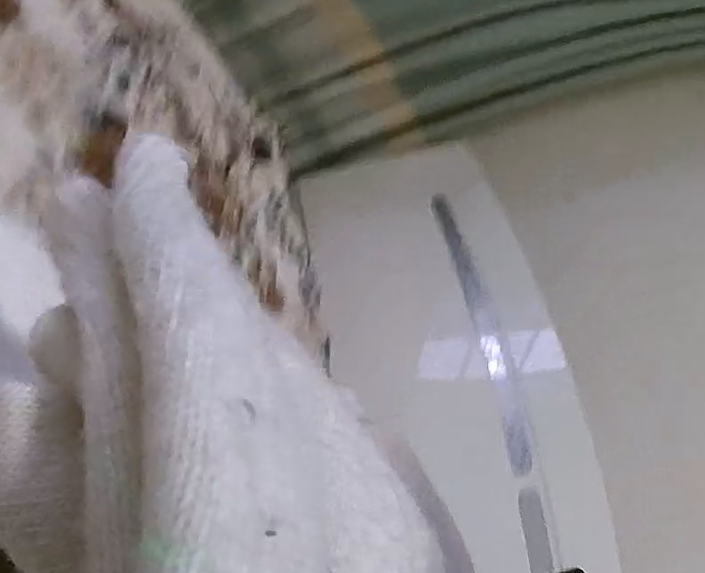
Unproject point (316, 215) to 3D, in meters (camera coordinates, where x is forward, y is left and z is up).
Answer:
(1.376, 0.084, 0.178)

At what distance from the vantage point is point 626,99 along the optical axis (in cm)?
139.4

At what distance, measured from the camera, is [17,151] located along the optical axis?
0.37 m

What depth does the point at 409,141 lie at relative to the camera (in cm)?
142.1

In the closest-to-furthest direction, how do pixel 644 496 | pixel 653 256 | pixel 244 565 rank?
pixel 244 565 → pixel 644 496 → pixel 653 256

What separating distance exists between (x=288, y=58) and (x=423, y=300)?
0.63 m

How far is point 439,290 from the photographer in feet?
3.83

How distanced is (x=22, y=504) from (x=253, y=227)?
762 millimetres

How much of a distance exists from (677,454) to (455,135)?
93.6 centimetres

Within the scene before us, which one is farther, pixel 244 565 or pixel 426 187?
pixel 426 187

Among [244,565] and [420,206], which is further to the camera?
[420,206]

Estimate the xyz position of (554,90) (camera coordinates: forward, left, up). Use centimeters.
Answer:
(134.2, -55.7, 54.4)

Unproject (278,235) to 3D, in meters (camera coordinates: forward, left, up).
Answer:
(0.956, 0.126, 0.091)

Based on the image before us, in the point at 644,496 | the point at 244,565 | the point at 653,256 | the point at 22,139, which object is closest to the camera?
the point at 244,565

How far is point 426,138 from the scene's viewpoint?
4.646 ft

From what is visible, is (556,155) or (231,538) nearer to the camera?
(231,538)

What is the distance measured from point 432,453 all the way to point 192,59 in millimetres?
814

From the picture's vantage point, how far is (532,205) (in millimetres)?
1293

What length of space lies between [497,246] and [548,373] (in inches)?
12.94

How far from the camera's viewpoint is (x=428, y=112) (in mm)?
1359

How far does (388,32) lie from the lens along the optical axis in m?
1.20

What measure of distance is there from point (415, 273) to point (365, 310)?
144 mm

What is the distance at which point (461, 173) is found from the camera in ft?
4.55
